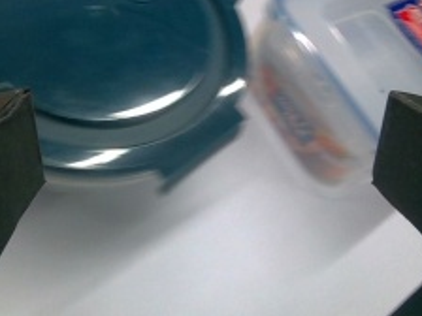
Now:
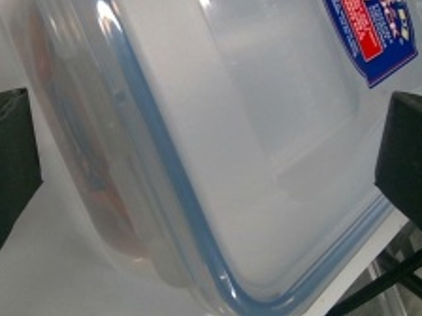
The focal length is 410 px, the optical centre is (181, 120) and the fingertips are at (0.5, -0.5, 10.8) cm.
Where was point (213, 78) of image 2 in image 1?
[363, 78]
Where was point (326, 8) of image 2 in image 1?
[404, 36]
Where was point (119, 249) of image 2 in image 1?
[325, 181]
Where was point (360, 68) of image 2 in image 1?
out of view
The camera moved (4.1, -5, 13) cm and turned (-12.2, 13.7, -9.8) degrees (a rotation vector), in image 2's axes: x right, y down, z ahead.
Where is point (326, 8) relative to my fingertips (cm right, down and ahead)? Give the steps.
In image 1: (404, 36)
Lens distortion: small
Corrected for the turn = (404, 36) rotated by (12.2, -13.7, 9.8) degrees = (316, -16)
Disparity in y = -16 − 8 = -24 px
Pixels from centre = -16 − 120 = -136 px
Depth = (focal length × move down − pixels from centre × move ahead) / disparity = (410 × (-5) − (-136) × 13) / (-24) = (-2050 − (-1768)) / (-24) = -282 / (-24) = 11.8 cm
Right of the camera = (x − centre x) × depth / focal length = (326 − 181) × 11.8 / 410 = 4.2 cm
Down from the camera = (y − centre y) × depth / focal length = (8 − 120) × 11.8 / 410 = -3.2 cm
Offset = (right, down, depth) − fingertips = (4.2, -3.2, 11.8) − (0.5, -0.5, 10.8) = (3.7, -2.7, 1.0) cm
Would the fingertips close on that exact spot? no
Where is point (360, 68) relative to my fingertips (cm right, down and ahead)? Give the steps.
In image 1: out of view, so can't triangulate
Depth by eye ≈ 12.6 cm
Right of the camera = (x − centre x) × depth / focal length = (360 − 181) × 12.6 / 410 = 5.5 cm
Down from the camera = (y − centre y) × depth / focal length = (68 − 120) × 12.6 / 410 = -1.6 cm
Offset = (right, down, depth) − fingertips = (5.5, -1.6, 12.6) − (0.5, -0.5, 10.8) = (5.0, -1.1, 1.8) cm
Would the fingertips close on that exact spot? no
